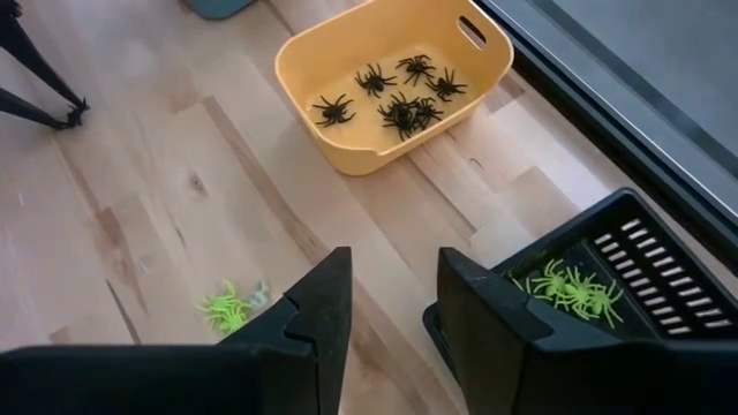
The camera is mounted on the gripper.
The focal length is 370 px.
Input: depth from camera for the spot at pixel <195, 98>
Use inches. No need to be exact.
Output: 12 in.
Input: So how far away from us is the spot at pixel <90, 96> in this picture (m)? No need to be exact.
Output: 0.31 m.
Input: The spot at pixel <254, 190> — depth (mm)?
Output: 281 mm.
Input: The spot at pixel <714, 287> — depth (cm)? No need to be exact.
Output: 21 cm.
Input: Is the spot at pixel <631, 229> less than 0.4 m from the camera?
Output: Yep.
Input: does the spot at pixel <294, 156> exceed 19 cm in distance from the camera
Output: Yep.
